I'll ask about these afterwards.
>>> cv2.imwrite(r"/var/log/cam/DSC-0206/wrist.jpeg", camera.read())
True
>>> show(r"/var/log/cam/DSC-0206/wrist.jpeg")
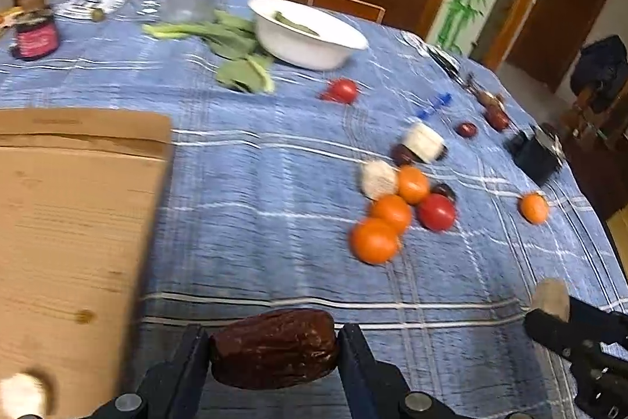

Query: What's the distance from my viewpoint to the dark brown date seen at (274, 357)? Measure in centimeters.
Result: 10.5 cm
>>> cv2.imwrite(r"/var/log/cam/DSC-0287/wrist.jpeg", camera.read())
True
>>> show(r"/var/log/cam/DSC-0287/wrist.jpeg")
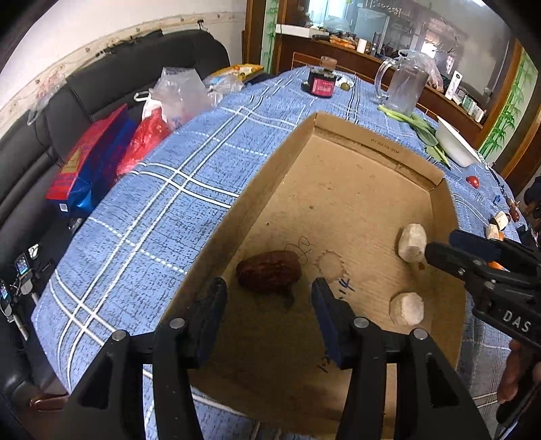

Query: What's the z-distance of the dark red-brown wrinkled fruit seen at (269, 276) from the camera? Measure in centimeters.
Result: 13.6 cm
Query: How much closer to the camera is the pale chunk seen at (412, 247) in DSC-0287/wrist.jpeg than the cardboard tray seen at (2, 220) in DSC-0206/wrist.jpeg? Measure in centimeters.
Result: 4.7 cm
